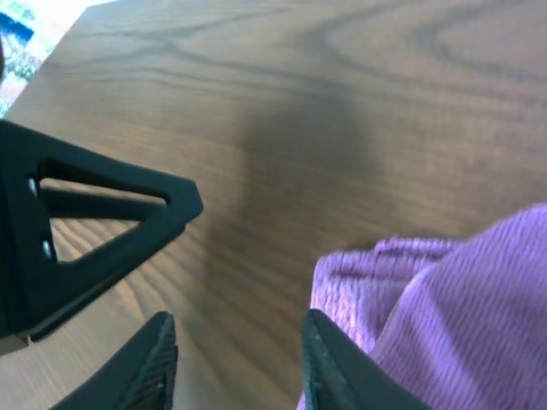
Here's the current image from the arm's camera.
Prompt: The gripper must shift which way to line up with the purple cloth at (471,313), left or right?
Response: Right, I think.

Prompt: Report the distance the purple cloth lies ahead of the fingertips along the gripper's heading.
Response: Around 3.0 cm to go.

